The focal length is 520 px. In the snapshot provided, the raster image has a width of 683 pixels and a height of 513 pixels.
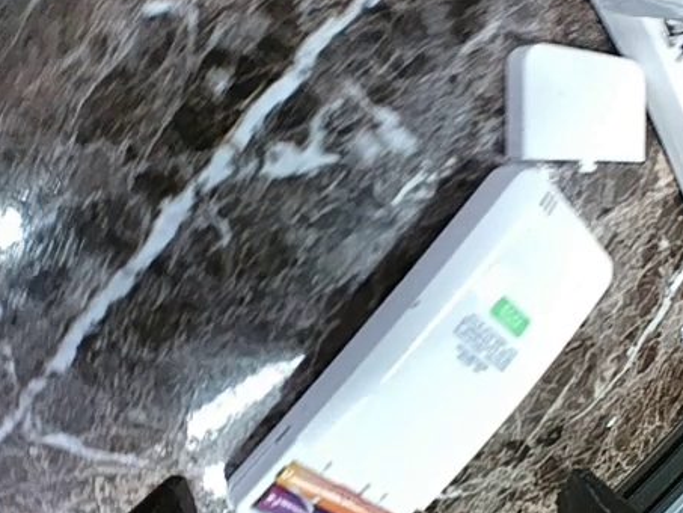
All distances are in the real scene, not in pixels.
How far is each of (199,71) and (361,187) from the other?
2.13 inches

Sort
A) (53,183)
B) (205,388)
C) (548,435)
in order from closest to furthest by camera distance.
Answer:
(53,183) → (205,388) → (548,435)

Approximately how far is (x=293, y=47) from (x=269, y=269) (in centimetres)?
6.0

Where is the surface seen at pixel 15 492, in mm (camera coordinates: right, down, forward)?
(-105, 77, 133)

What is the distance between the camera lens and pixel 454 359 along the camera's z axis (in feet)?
0.467

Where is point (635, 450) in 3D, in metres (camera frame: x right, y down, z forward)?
(0.135, 0.092, 0.203)

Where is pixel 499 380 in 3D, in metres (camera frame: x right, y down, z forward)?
(0.048, 0.038, 0.149)

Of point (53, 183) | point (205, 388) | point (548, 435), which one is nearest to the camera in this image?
point (53, 183)

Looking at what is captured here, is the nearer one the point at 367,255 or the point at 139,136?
the point at 139,136

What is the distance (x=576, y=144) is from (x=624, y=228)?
4.8 centimetres

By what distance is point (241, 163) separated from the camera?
0.133 m

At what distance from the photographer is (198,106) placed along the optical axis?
4.99 inches

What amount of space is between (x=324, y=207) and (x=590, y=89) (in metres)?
0.092

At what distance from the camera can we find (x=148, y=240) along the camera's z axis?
131 millimetres

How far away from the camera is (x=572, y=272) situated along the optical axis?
147 mm

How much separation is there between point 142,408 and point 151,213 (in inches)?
2.23

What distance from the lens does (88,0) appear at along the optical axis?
113 mm

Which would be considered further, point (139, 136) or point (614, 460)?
point (614, 460)

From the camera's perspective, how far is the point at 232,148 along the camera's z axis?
13.2 centimetres

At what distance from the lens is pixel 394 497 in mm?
149

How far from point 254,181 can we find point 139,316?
0.158 ft

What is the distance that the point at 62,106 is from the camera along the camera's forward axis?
11.7 centimetres

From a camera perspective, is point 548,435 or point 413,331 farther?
point 548,435
